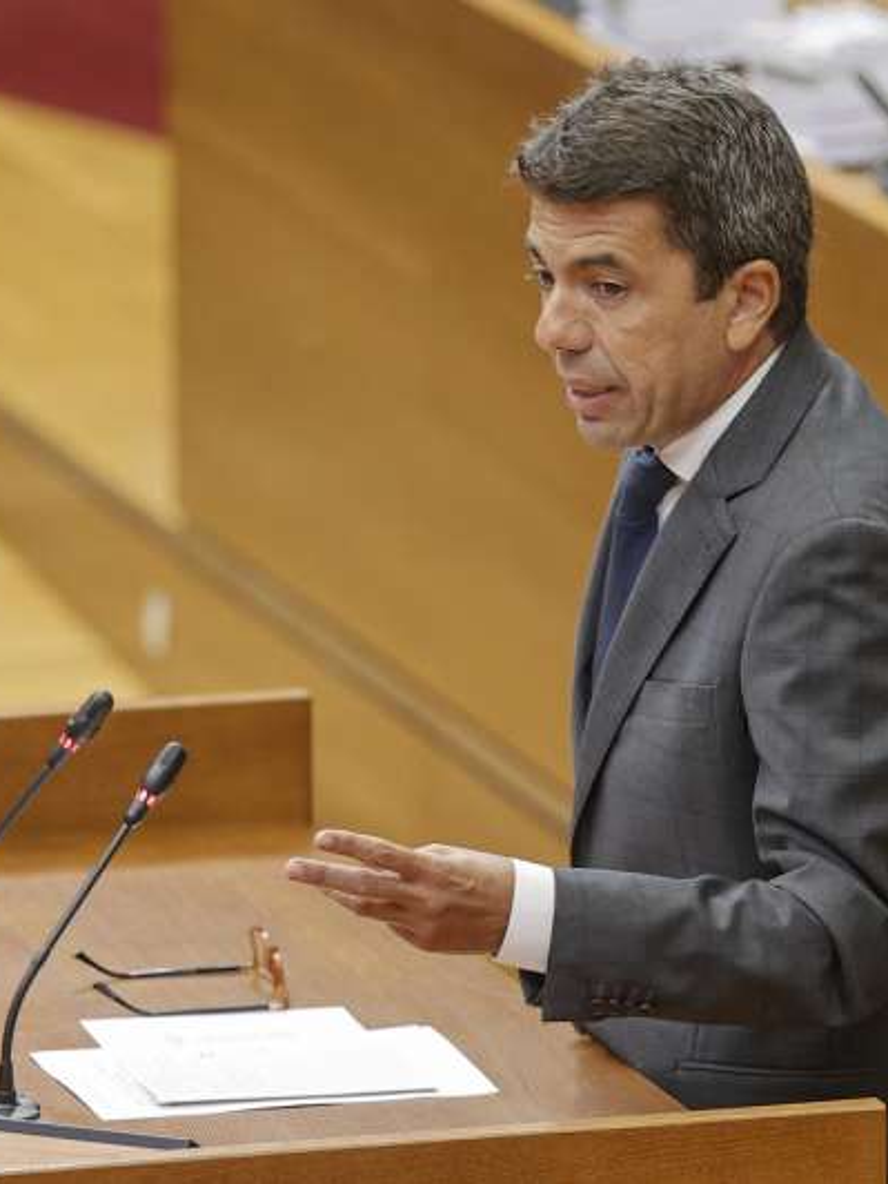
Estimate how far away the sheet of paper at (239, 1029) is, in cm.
1293.4
